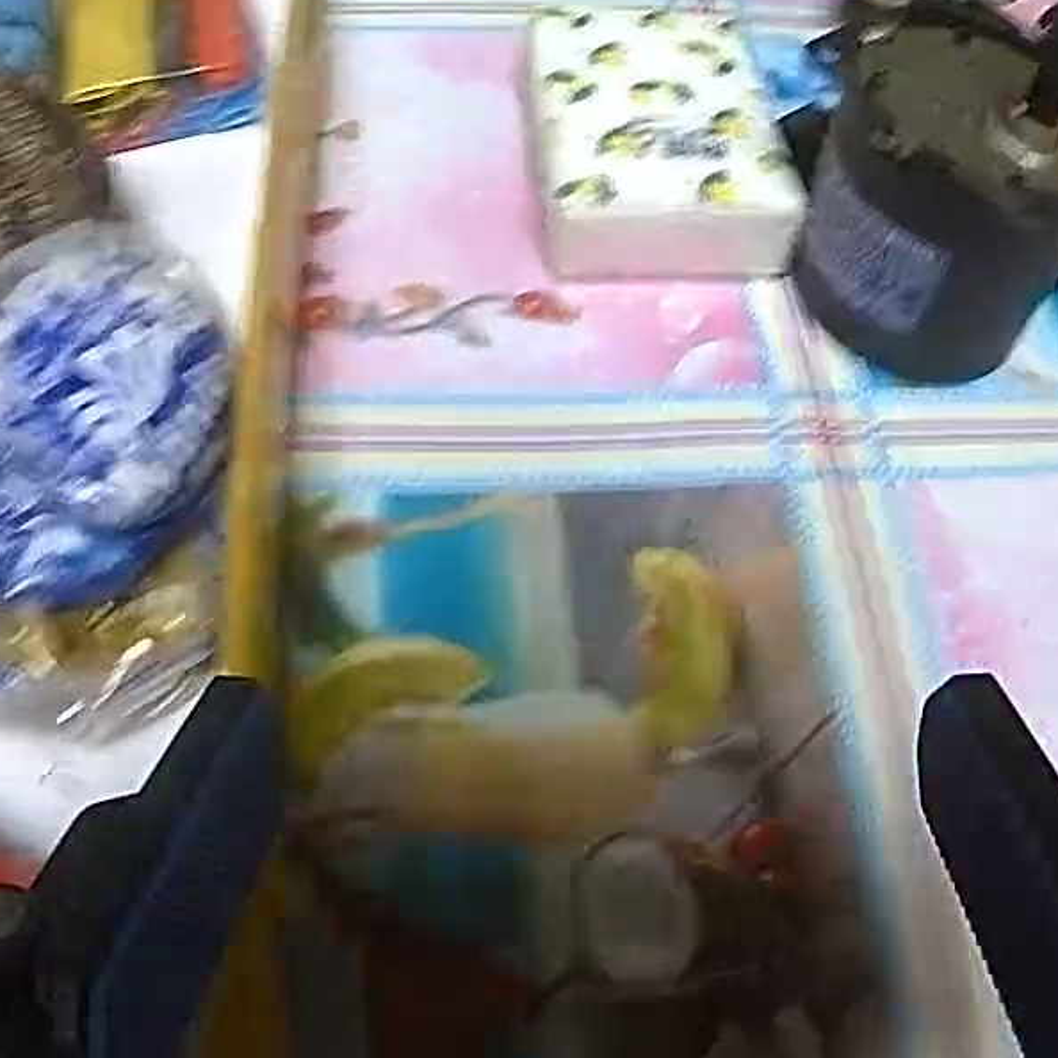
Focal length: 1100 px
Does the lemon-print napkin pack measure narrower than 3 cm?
No.

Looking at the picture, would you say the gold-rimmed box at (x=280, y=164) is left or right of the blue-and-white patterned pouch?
right

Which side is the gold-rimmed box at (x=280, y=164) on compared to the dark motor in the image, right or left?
left

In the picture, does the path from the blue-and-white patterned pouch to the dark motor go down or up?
up

